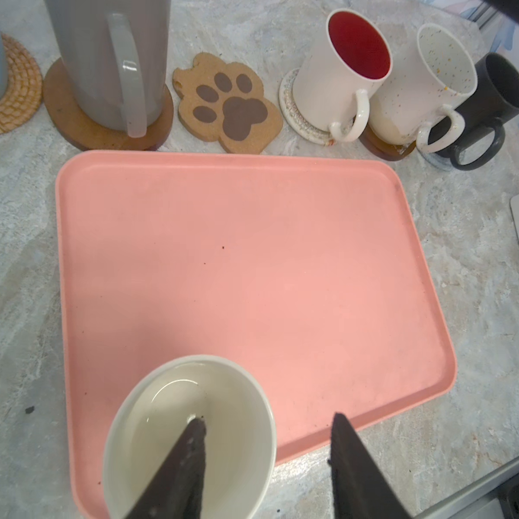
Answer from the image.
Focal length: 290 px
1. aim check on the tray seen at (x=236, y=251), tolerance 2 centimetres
nope
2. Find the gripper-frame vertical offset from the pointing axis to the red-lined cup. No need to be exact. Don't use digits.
twelve centimetres up
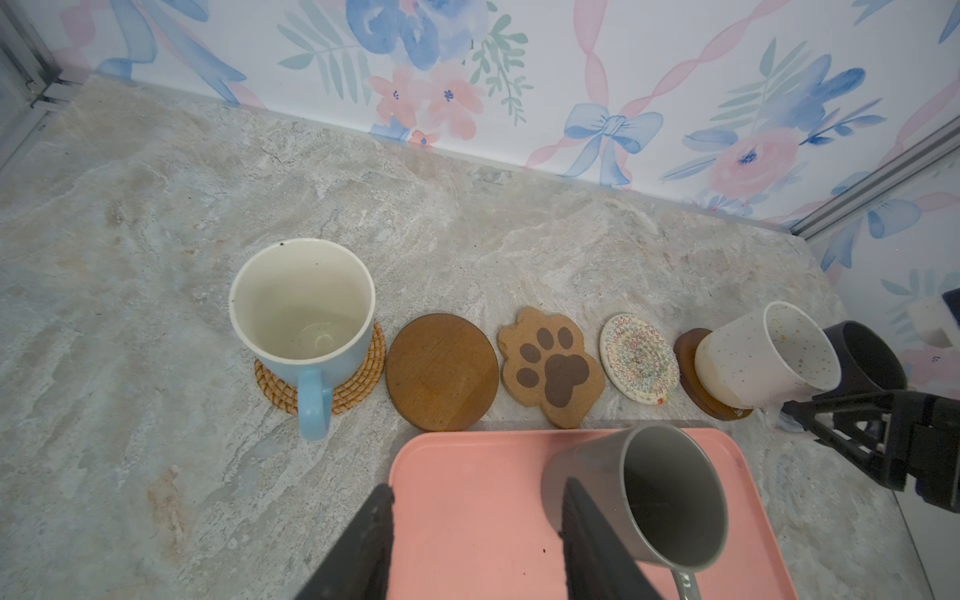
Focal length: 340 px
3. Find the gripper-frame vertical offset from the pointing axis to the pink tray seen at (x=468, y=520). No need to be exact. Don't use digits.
eighteen centimetres down
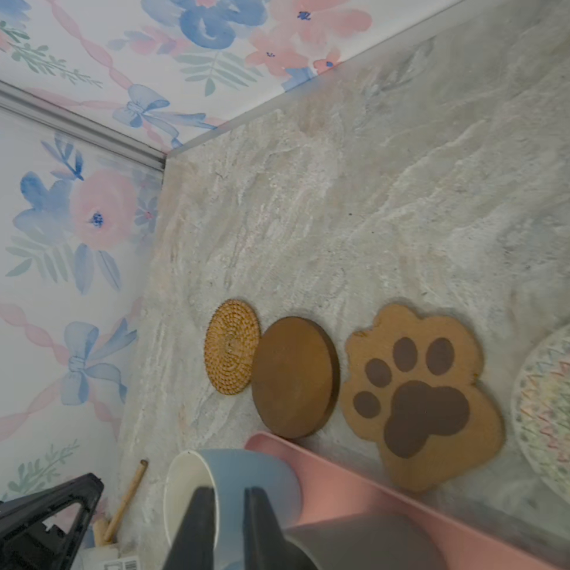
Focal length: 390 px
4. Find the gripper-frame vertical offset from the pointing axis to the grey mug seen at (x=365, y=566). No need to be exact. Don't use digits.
fourteen centimetres down
